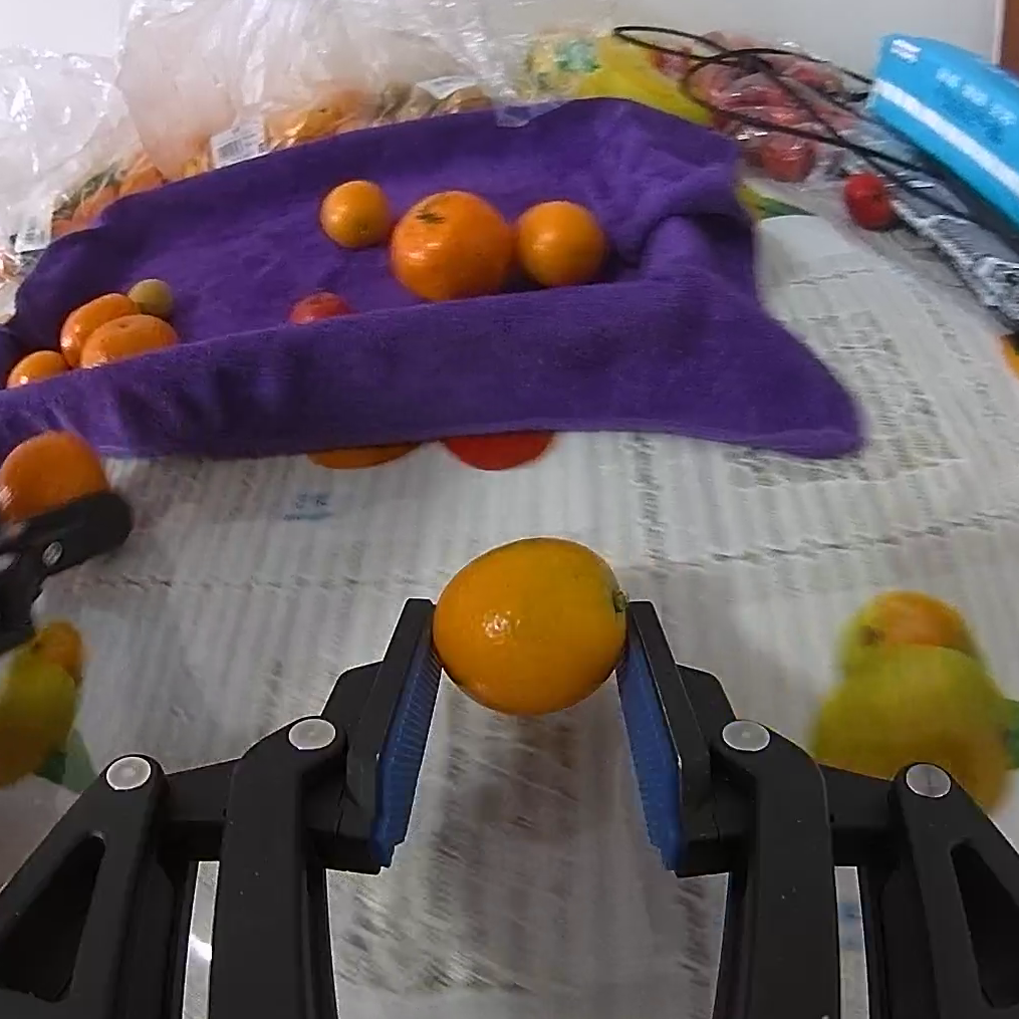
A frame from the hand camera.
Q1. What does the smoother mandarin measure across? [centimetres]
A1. 3.4

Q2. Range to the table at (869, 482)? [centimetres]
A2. 15.5

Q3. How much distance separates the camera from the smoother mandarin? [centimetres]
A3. 9.9

